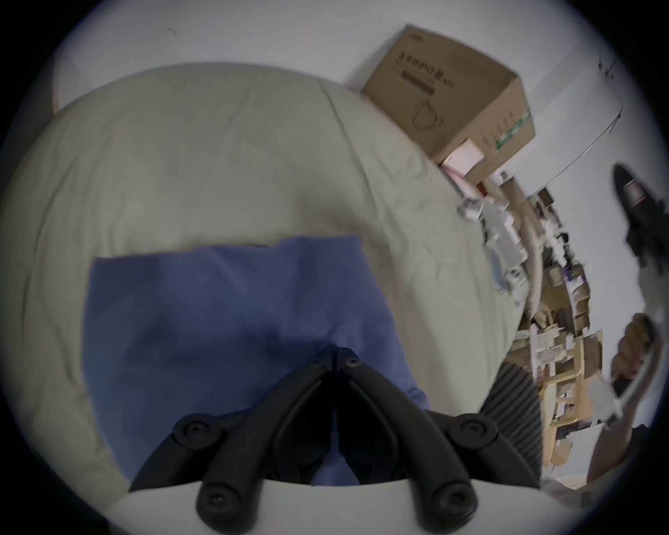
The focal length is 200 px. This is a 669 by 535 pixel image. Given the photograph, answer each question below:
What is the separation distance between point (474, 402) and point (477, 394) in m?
0.015

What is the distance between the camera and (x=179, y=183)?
0.151 m

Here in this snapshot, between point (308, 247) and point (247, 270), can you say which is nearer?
point (247, 270)

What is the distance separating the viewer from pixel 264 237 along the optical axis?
171 mm

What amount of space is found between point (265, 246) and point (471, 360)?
0.316m

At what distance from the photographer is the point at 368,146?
362 mm

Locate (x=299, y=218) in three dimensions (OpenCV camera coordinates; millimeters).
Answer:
(-36, -52, 197)

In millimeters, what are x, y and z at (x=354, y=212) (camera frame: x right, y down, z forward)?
(25, -70, 239)

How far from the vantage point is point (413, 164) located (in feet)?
1.444

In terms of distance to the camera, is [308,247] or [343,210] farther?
[343,210]

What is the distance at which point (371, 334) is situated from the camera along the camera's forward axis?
15.6 centimetres

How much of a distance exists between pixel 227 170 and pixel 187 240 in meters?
0.099

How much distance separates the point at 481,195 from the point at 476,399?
0.969 metres

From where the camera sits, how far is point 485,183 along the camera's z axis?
846mm

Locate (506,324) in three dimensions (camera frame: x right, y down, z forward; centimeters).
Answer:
(40.2, 13.1, 33.8)

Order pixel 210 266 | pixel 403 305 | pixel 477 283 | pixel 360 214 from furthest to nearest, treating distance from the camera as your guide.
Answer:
1. pixel 477 283
2. pixel 360 214
3. pixel 403 305
4. pixel 210 266

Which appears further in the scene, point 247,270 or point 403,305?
point 403,305

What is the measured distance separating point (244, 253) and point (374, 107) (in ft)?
2.750

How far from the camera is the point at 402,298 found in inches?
8.37

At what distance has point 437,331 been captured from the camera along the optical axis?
21.9cm

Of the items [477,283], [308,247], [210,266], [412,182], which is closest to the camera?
[210,266]

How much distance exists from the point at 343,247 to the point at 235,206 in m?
0.113

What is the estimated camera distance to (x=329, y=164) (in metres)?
0.266
